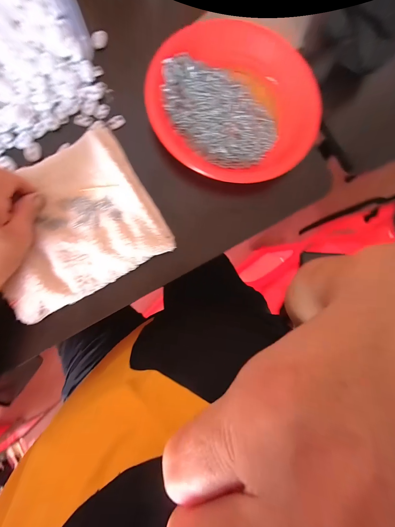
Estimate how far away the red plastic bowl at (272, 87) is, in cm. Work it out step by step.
Edge pixels: (143, 97), (320, 97)
Actual size ≈ 24.9 cm
Apparent size = 320 - 143 = 177 px
Focal length ≈ 220 px
Distance from the camera = focal length * actual size / apparent size = 220 * 24.9 / 177 = 30.9 cm
